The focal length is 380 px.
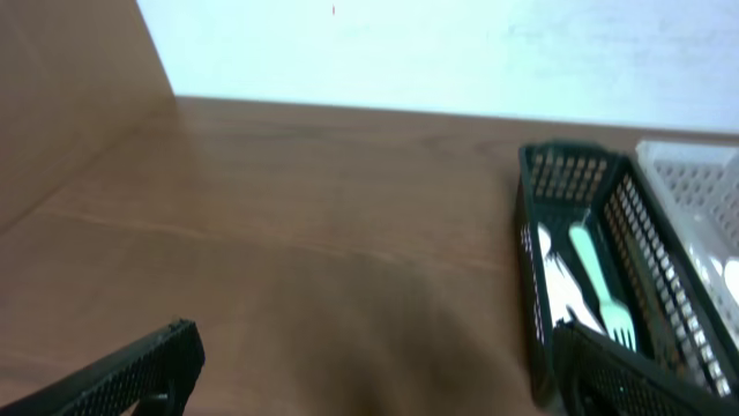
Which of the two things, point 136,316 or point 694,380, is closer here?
point 694,380

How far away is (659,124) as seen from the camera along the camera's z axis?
62.7cm

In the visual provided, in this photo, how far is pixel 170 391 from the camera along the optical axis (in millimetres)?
85

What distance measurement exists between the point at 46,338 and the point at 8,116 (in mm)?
294

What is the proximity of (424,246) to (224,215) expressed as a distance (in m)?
0.262

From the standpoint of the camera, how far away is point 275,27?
619 millimetres

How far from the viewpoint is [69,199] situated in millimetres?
525

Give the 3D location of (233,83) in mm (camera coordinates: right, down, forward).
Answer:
(-262, -236, 706)

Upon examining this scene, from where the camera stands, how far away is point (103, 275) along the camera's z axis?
0.424m

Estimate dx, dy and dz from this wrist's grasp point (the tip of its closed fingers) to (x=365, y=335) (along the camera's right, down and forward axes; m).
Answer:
(-0.006, 0.089, 0.268)

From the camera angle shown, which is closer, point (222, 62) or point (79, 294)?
point (79, 294)

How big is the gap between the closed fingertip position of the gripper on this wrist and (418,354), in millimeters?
276

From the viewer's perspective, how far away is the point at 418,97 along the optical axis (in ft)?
2.187

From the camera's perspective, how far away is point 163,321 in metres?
0.378

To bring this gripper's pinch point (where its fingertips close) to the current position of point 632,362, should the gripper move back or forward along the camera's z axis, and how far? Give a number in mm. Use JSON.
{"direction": "back", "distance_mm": 25}

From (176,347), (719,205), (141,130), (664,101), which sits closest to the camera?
(176,347)

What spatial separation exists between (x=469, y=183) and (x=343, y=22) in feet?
1.072

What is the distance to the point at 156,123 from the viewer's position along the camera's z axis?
0.674 meters

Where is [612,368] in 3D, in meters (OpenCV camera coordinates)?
(0.046, 0.031, 0.071)

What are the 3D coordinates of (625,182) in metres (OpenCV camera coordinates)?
(0.285, -0.030, 0.419)

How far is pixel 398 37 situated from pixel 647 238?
0.446 meters

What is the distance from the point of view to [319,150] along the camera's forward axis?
596 millimetres

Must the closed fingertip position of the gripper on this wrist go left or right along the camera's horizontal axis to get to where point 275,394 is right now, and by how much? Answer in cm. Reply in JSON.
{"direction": "left", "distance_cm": 8.3}

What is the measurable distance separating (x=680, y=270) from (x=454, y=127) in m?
0.395

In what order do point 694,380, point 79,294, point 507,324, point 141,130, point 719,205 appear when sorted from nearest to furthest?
point 694,380 → point 507,324 → point 79,294 → point 719,205 → point 141,130

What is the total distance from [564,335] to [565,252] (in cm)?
37.9

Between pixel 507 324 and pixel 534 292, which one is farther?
pixel 507 324
